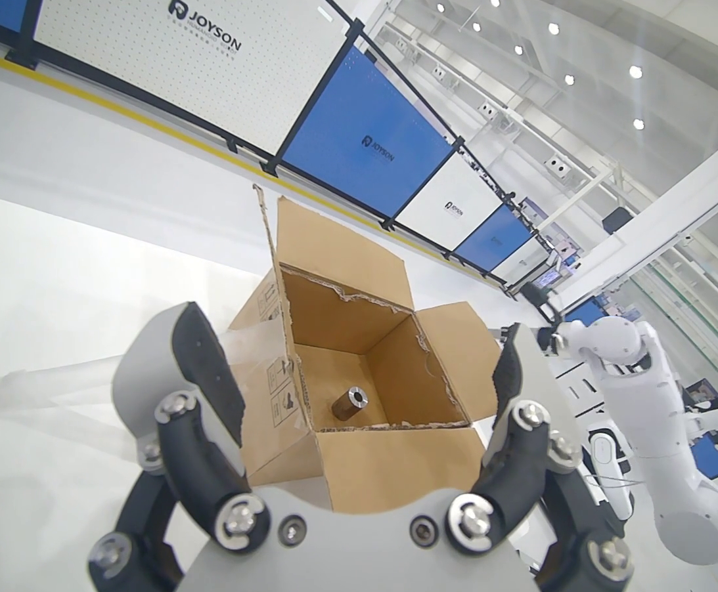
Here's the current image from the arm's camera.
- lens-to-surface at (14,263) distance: 36 centimetres
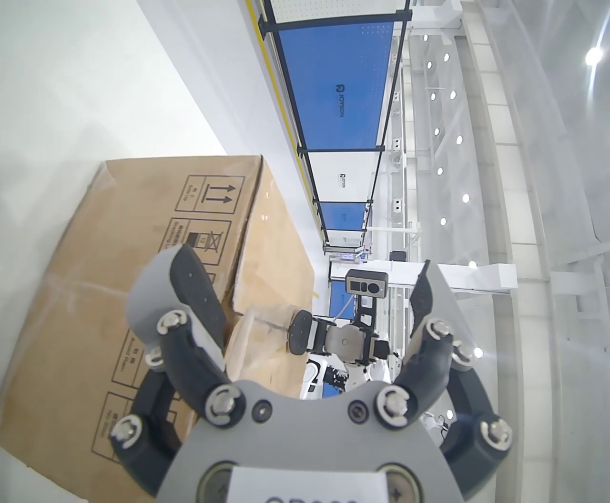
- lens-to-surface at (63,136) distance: 17 centimetres
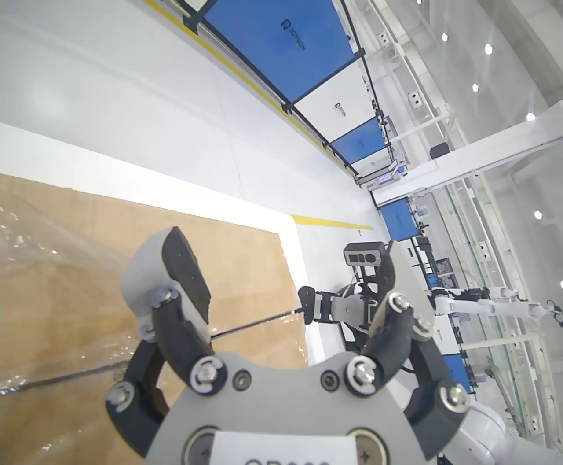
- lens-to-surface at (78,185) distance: 27 centimetres
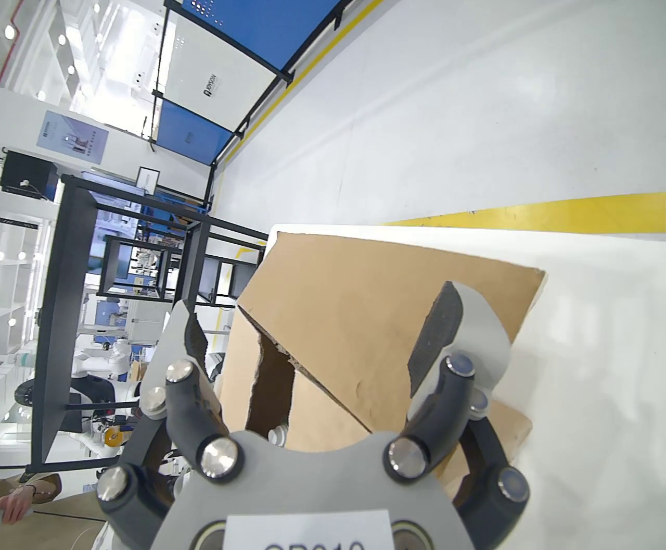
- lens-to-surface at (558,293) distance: 21 centimetres
